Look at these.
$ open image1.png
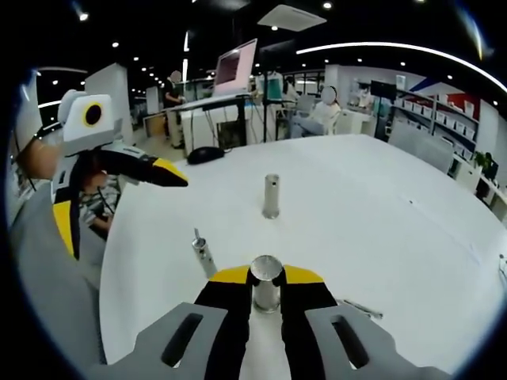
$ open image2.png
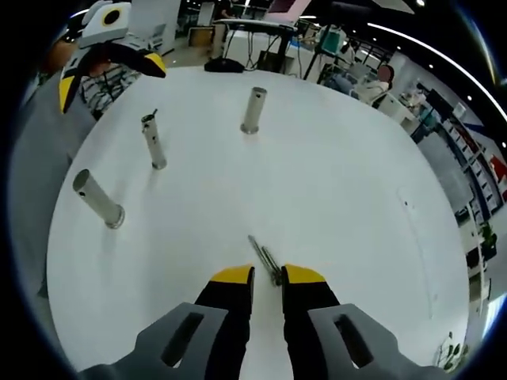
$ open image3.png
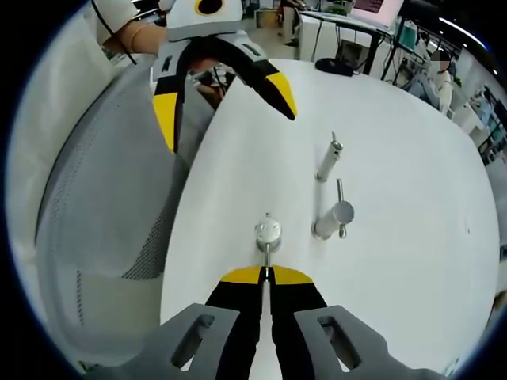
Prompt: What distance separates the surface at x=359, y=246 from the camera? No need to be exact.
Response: 17 centimetres

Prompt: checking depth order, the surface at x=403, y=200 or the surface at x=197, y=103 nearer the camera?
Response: The surface at x=403, y=200

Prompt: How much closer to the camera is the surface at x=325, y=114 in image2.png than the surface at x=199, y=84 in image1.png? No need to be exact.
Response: 378 centimetres

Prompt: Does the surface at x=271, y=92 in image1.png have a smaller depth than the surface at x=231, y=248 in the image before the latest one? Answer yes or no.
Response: No

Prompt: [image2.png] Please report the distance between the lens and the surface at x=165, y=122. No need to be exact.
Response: 20 centimetres

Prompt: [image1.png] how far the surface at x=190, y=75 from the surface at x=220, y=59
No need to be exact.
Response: 481 centimetres

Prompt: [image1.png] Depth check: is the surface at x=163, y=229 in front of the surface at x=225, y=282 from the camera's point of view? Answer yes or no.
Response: No

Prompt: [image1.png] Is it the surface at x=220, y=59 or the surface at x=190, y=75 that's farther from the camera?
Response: The surface at x=190, y=75

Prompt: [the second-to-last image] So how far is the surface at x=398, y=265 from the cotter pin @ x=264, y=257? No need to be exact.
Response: 20 centimetres

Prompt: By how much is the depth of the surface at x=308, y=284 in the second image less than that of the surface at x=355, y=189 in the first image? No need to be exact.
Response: 24 centimetres

